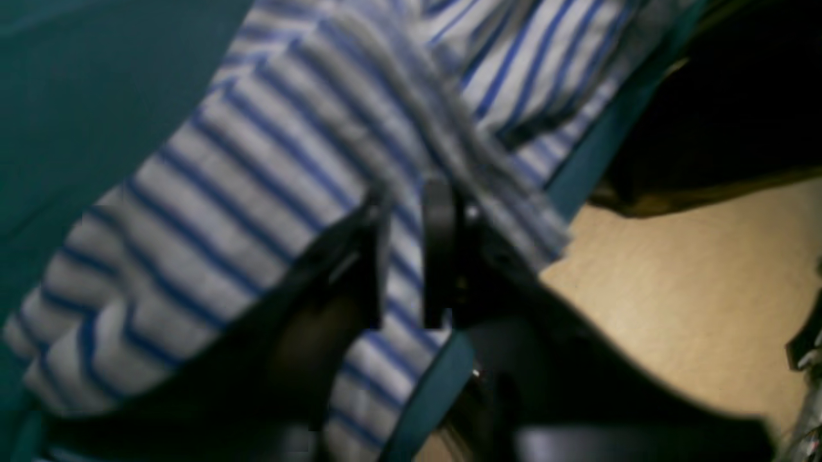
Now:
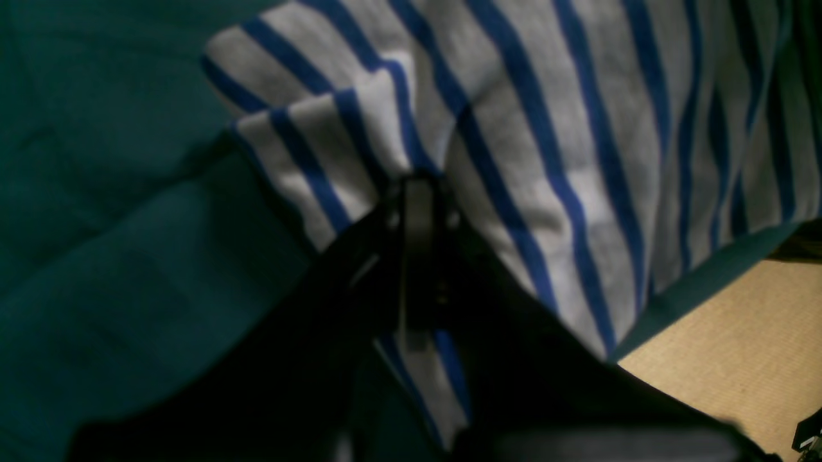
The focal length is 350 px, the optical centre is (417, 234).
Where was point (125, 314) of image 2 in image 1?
out of view
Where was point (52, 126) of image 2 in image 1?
out of view
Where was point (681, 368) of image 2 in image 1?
[646, 334]
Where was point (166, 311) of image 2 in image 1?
out of view
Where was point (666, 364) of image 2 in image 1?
[632, 335]
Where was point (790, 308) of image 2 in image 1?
[715, 246]
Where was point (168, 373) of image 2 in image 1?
out of view
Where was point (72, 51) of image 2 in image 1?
out of view
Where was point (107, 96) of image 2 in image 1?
out of view
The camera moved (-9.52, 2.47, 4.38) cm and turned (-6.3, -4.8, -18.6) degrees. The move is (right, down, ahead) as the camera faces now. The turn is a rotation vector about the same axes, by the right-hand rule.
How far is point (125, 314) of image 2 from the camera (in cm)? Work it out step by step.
Match in image 1: out of view, so can't triangulate
Depth by eye: about 13.0 cm
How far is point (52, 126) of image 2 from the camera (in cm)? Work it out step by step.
Match in image 1: out of view, so can't triangulate
Depth by eye: about 12.1 cm
